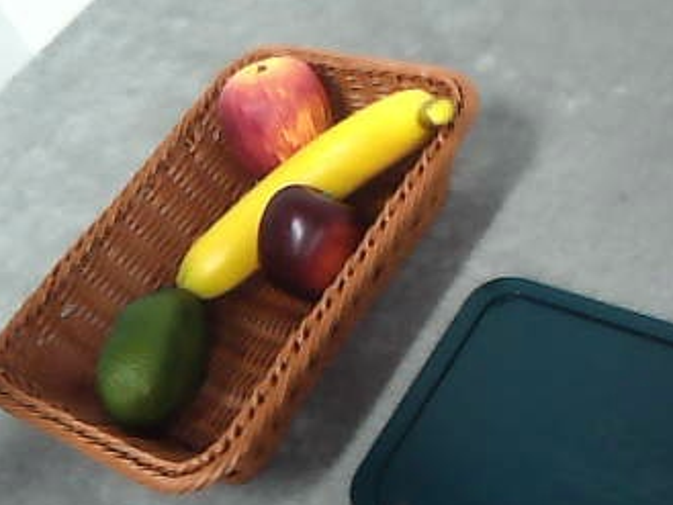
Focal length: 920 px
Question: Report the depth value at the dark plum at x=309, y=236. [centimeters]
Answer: 49

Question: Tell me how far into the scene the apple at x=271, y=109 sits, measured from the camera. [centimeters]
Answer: 57

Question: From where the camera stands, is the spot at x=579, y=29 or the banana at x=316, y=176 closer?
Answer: banana at x=316, y=176

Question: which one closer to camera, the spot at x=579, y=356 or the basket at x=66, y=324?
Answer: spot at x=579, y=356

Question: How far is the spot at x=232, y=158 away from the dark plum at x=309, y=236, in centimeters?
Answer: 15

